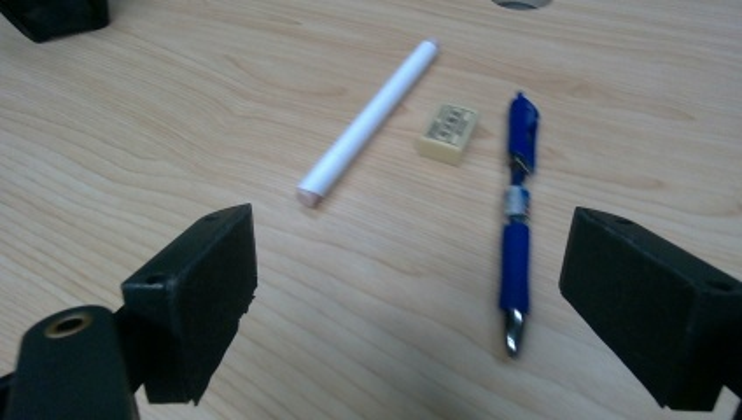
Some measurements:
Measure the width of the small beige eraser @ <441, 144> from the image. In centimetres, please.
~2.0 centimetres
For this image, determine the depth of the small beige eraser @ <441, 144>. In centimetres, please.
~18.8 centimetres
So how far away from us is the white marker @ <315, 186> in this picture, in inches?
~7.0 inches
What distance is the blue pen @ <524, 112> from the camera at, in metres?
~0.201 metres
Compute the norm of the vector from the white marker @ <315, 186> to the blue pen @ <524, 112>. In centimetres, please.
~11.7 centimetres
